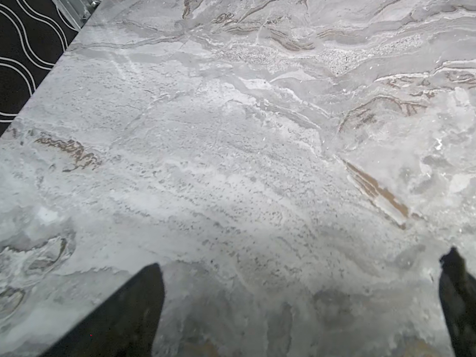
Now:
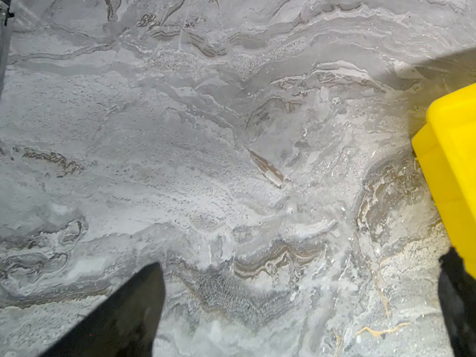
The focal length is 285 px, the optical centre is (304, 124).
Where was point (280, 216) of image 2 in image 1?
[409, 284]
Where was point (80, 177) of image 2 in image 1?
[92, 174]
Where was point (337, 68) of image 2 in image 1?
[475, 66]
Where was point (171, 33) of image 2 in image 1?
[249, 29]
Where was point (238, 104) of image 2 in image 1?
[329, 101]
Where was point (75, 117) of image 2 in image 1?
[114, 103]
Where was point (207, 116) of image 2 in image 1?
[283, 113]
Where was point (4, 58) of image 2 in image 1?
[66, 49]
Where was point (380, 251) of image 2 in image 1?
out of view
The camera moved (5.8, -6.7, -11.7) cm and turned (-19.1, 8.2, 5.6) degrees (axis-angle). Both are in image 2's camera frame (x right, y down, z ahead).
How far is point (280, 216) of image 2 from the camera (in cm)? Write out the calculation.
Match in image 1: (409, 284)
Lens distortion: small, but non-square pixels can throw off triangulation
Depth by eye ≈ 28.0 cm
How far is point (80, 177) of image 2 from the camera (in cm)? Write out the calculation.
Match in image 1: (92, 174)
Lens distortion: small
With the camera's turn undone = (92, 174) rotated by (19.1, -8.2, -5.6) degrees = (27, 103)
Disparity in y = 103 - 177 = -74 px
Pixels from centre = 103 - 124 = -21 px
Depth = (focal length · move down - pixels from centre · move ahead) / disparity = (285 · (-6.7) - (-21) · (-11.7)) / (-74) = (-1909.5 - 245.7) / (-74) = -2155.2 / (-74) = 29.1 cm
